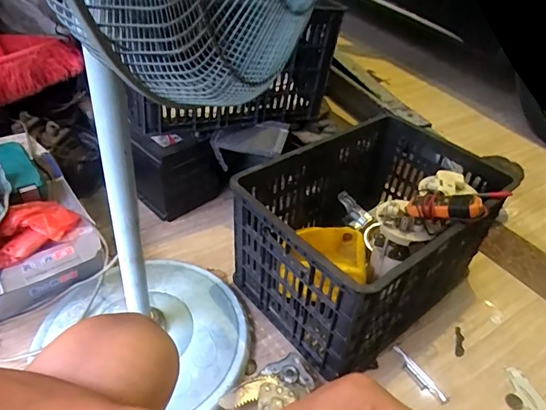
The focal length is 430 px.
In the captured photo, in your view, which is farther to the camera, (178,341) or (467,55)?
(467,55)

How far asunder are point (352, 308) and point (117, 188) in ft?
1.225

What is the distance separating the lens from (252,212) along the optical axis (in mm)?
749

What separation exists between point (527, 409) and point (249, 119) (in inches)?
30.52

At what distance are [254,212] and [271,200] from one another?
0.116 metres

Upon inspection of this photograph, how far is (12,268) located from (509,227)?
44.63 inches

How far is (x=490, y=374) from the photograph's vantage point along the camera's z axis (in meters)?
0.796

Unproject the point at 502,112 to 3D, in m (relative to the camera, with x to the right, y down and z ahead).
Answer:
(0.849, -0.344, 1.588)

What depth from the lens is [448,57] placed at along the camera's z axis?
1784 millimetres

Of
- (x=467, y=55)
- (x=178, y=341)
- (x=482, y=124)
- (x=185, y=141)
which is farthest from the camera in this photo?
(x=467, y=55)

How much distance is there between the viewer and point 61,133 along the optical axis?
3.285 ft

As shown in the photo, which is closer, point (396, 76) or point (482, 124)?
point (482, 124)

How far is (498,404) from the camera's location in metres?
0.756

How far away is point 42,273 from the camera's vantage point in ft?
2.459

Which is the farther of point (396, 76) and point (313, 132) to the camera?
point (396, 76)

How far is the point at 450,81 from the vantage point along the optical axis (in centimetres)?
175.6

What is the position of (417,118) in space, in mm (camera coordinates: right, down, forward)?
(458, -276, 1358)

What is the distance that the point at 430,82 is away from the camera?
5.847 ft

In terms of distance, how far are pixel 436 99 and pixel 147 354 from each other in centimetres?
166.0

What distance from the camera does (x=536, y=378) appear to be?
796 millimetres

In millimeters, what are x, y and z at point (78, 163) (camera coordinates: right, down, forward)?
(-463, -98, 1019)

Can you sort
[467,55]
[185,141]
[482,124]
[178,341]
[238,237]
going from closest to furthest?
[178,341], [238,237], [185,141], [482,124], [467,55]

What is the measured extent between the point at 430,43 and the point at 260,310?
1469mm
